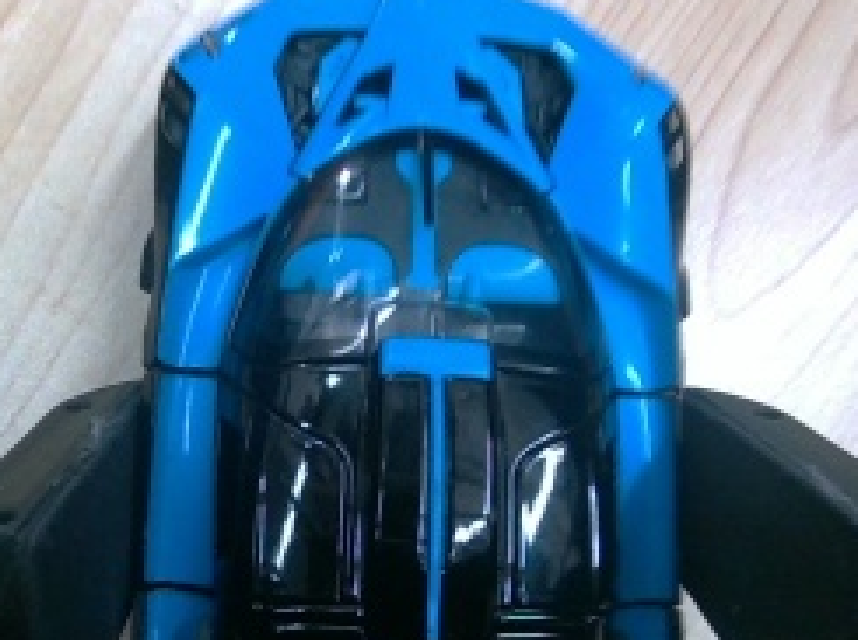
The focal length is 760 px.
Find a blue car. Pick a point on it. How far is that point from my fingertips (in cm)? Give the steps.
Where the fingertips would meet: at (404, 460), depth ≈ 11.4 cm
Blue car: at (414, 278), depth ≈ 8.1 cm
Forward = object depth - fingertip depth = 8.1 - 11.4 = -3.3 cm
Right of the fingertips ≈ -0.2 cm
Down from the fingertips ≈ -2.2 cm
Distance = sqrt(forward^2 + right^2 + down^2) = sqrt((-3.3)^2 + (-0.2)^2 + (-2.2)^2) = 4.0 cm
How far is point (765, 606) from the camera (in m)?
0.073
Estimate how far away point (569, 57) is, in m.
0.089
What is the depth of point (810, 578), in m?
0.067
